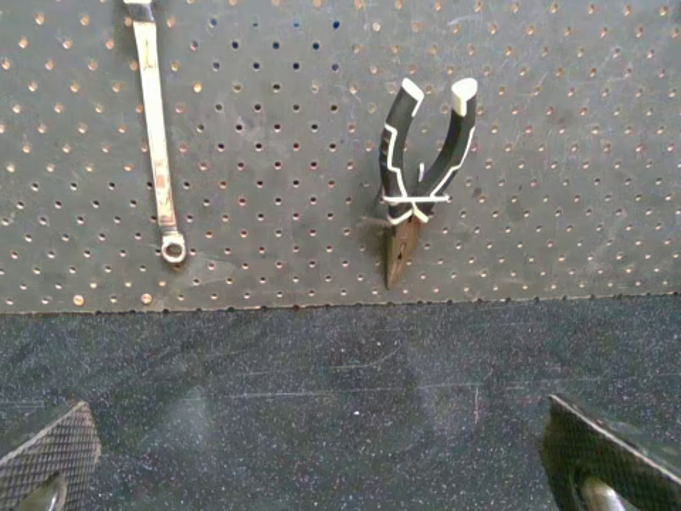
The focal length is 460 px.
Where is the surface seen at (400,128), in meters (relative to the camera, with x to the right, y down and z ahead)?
(0.036, -0.076, 0.278)

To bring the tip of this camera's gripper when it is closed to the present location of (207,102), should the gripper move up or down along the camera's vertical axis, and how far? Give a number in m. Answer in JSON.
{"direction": "up", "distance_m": 0.138}

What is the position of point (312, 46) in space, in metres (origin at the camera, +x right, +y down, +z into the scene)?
(-0.018, -0.136, 0.298)

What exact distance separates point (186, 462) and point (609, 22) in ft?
1.266

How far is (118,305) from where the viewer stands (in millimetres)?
354

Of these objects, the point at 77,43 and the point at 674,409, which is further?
the point at 674,409

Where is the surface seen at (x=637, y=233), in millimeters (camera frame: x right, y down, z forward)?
(244, -18, 395)

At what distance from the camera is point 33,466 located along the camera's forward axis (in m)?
0.072

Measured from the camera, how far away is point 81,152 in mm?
301

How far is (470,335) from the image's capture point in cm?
36.0

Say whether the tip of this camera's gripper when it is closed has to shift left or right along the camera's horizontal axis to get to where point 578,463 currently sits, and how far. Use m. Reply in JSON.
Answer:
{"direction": "right", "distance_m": 0.051}

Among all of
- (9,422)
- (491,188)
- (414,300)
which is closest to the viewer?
(9,422)

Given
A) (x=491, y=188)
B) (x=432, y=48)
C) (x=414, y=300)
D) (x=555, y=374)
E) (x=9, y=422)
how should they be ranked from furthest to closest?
(x=414, y=300)
(x=491, y=188)
(x=555, y=374)
(x=432, y=48)
(x=9, y=422)

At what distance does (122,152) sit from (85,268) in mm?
98

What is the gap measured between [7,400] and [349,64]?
30.8 cm

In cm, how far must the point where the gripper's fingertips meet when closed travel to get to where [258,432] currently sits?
19.1

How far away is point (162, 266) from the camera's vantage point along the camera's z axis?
0.345 meters

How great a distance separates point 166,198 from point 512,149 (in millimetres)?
254

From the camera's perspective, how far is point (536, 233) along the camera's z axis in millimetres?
381

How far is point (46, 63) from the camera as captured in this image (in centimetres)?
27.5

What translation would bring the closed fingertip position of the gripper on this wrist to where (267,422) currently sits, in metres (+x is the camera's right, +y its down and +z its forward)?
(-0.038, 0.065, 0.180)

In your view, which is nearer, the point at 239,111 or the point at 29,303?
the point at 239,111

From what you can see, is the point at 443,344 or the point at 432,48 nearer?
the point at 432,48

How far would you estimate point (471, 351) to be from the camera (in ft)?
1.133

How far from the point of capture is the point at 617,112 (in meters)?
0.348

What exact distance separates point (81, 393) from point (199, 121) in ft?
0.639

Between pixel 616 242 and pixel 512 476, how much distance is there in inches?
9.14
